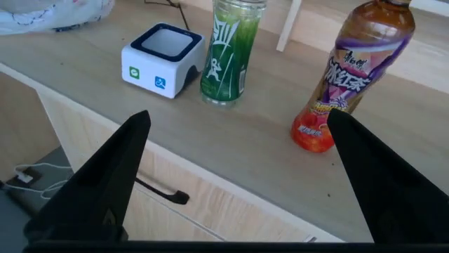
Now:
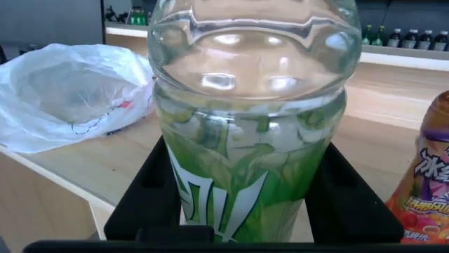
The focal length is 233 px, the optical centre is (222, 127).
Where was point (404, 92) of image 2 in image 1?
hidden
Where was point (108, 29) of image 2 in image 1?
out of view
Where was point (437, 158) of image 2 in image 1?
[337, 64]
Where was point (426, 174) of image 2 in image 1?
[329, 80]
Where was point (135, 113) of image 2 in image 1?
[87, 12]
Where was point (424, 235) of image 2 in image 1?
[318, 131]
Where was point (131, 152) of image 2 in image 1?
[82, 50]
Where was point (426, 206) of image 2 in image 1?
[324, 108]
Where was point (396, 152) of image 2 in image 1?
hidden
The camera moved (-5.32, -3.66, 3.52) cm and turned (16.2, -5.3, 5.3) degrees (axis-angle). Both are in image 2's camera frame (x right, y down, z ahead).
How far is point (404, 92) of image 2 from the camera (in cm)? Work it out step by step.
In image 1: hidden, so can't triangulate
Depth by eye ≈ 51.1 cm
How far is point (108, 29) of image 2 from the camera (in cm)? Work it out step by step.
In image 1: out of view, so can't triangulate
Depth by eye ≈ 72.8 cm
